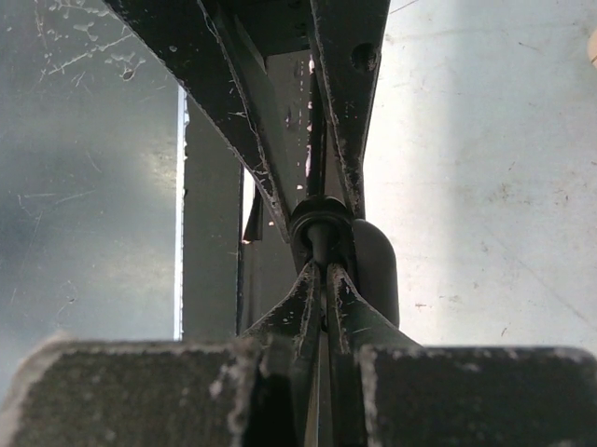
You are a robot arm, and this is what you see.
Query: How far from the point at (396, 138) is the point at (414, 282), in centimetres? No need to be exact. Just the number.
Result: 11
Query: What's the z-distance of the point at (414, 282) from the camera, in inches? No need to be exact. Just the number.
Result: 11
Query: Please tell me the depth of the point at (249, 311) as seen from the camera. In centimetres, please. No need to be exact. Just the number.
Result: 34
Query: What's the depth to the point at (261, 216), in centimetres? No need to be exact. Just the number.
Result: 34
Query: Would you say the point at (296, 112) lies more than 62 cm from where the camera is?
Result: No.
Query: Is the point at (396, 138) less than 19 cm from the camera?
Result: No.
